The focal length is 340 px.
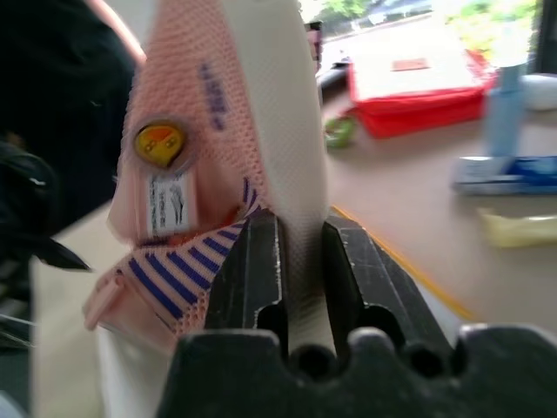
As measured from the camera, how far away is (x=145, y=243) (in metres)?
0.163

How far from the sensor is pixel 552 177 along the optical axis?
0.300 meters

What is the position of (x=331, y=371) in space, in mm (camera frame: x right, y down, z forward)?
(10, 29, 60)

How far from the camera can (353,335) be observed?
0.200ft

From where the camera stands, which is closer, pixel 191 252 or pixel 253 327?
pixel 253 327

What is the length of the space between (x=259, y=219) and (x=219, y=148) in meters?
0.052

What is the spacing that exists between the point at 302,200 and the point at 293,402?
0.048 m

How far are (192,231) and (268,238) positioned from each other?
0.083 m

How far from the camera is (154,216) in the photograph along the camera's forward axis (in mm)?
159

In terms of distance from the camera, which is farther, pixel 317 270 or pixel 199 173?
pixel 199 173

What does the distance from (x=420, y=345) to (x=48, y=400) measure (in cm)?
36.0

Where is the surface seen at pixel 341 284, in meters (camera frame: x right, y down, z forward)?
(0.014, 0.016, 0.073)

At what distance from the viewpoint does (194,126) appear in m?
0.135

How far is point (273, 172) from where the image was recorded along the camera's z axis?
0.285 feet

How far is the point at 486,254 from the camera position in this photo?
0.285 metres

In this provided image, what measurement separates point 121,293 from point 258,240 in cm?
11.9

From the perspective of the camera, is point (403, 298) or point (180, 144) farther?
point (180, 144)

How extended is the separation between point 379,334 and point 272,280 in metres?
0.021

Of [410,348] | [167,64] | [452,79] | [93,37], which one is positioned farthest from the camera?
[93,37]

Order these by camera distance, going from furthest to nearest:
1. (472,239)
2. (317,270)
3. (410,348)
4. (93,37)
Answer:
(93,37)
(472,239)
(317,270)
(410,348)

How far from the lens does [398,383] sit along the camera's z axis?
0.052 m

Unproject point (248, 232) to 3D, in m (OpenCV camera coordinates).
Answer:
(-0.006, 0.005, 0.080)

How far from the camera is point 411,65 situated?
1.680 ft
